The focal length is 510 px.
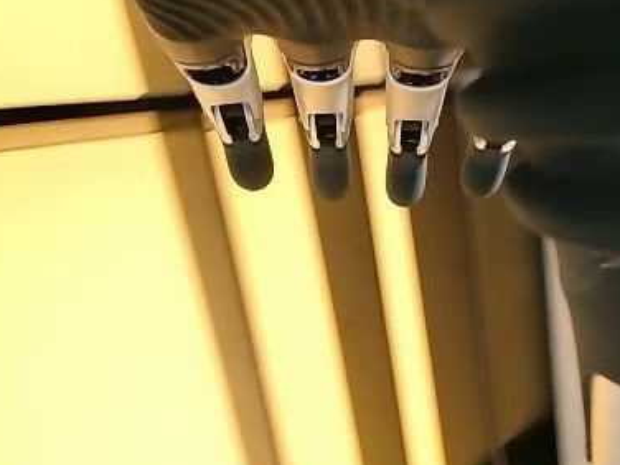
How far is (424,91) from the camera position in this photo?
14.8 centimetres

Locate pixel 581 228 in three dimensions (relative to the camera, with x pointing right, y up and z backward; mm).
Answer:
(34, 1, -63)

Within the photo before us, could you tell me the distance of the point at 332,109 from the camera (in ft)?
0.55

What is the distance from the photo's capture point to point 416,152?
174 mm

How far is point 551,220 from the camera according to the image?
6.7 cm

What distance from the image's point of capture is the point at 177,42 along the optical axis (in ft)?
0.33

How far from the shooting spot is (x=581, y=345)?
2.95 inches

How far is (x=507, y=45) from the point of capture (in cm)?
6.1

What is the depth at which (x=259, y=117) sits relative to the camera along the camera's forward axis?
15.5 centimetres

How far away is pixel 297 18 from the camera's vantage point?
0.283 ft
